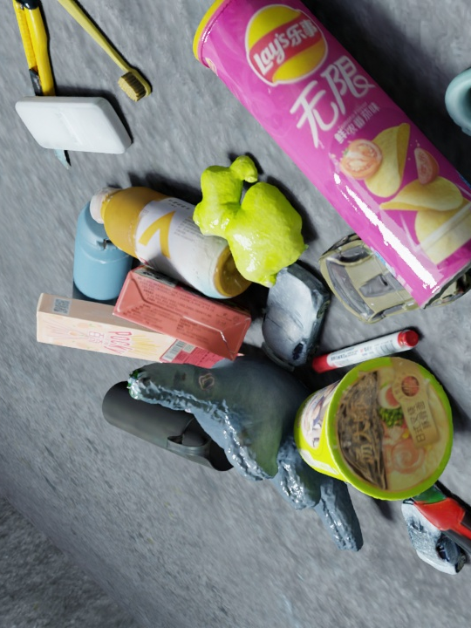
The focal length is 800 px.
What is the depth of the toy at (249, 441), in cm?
76.2
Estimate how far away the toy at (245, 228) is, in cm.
63.9
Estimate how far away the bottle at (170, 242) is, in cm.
73.2
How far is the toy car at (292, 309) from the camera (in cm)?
71.0
